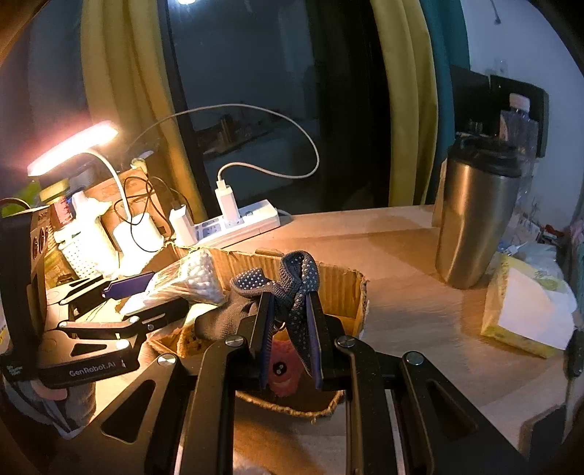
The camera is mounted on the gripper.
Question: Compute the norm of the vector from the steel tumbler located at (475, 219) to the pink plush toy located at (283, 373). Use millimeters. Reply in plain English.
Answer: Measured point to point, the steel tumbler located at (475, 219) and the pink plush toy located at (283, 373) are 225 mm apart.

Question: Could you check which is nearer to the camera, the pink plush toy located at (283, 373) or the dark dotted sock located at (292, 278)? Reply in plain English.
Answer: Looking at the pink plush toy located at (283, 373) and the dark dotted sock located at (292, 278), what sits nearer the lens is the dark dotted sock.

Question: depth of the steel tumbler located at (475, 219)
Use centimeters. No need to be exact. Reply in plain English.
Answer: Relative to the camera, the steel tumbler located at (475, 219) sits at a depth of 16 cm.

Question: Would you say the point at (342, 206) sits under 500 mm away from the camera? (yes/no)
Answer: No

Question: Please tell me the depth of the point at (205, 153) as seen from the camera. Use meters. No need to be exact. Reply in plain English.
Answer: From the viewpoint of this photo, the point at (205, 153) is 0.60 m away.

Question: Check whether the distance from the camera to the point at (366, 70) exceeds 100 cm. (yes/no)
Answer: No

